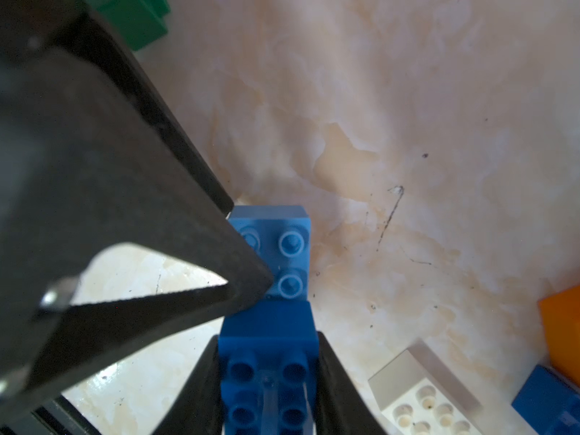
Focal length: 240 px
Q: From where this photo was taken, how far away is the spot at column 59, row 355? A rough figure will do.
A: ~0.05 m
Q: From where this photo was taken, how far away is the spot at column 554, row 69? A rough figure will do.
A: ~0.13 m
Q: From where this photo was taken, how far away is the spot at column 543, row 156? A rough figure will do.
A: ~0.14 m
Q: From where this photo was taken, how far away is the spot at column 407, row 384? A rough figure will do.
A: ~0.14 m
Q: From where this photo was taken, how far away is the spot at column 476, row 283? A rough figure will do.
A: ~0.15 m
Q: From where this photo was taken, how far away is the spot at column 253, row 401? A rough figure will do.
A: ~0.08 m
